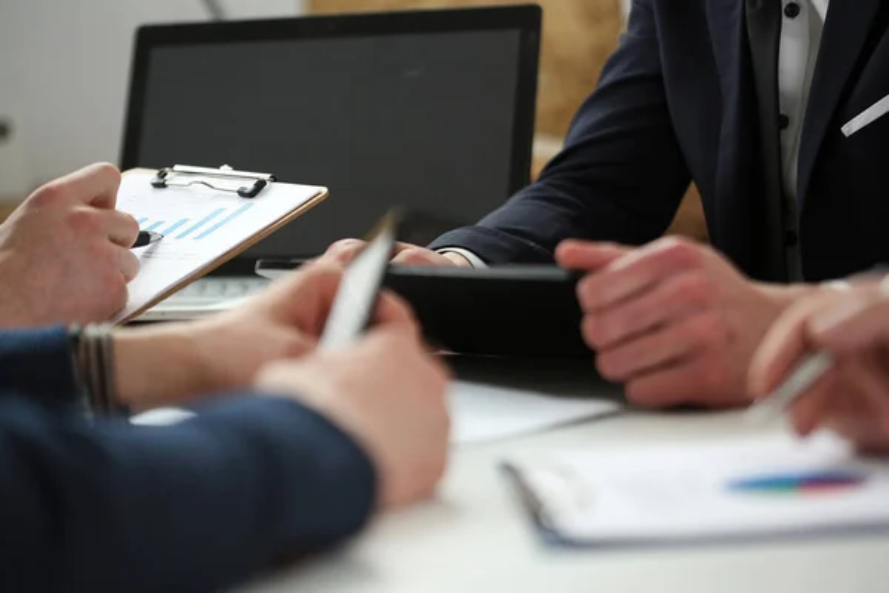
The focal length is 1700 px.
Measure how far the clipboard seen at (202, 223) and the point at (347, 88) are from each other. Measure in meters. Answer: approx. 0.60 m
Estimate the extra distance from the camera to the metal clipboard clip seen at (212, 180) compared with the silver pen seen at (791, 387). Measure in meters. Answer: approx. 0.68 m
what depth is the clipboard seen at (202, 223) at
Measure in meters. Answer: approx. 1.62 m
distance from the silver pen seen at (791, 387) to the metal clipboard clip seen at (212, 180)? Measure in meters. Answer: approx. 0.84 m
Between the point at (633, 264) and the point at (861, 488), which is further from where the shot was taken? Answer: the point at (633, 264)
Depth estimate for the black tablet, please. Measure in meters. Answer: approx. 1.29 m
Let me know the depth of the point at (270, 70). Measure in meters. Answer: approx. 2.22 m
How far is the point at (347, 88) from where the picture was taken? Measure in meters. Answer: approx. 2.17 m
